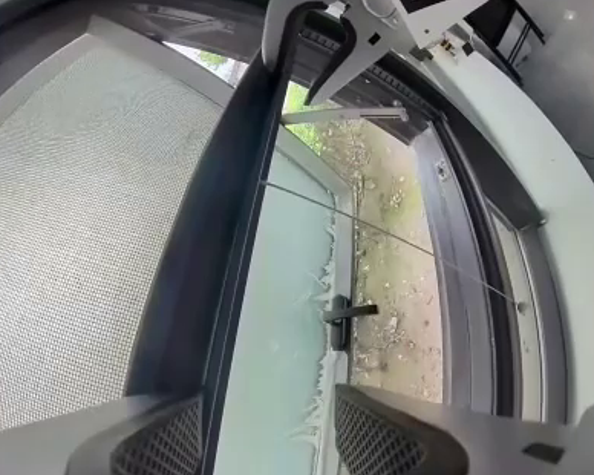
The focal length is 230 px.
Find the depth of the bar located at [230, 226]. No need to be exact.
13 cm
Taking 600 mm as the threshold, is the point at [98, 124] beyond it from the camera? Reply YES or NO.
NO
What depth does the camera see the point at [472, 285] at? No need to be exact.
30 cm
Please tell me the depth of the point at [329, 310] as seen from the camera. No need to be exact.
50 cm
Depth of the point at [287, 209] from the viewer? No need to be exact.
53 cm
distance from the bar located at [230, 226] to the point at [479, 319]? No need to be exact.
34 cm
